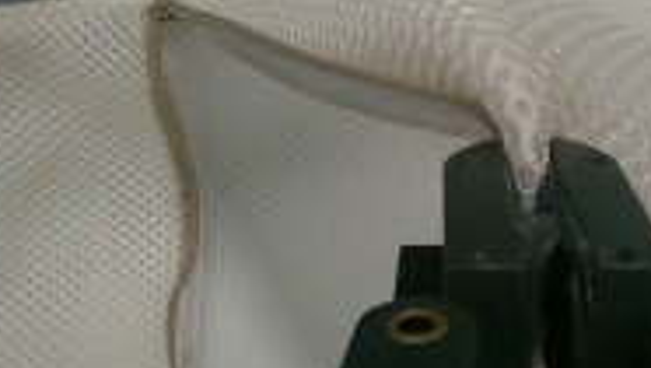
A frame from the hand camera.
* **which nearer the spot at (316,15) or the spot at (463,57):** The spot at (463,57)
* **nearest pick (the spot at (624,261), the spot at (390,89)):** The spot at (624,261)
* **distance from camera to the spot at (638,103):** 16 cm
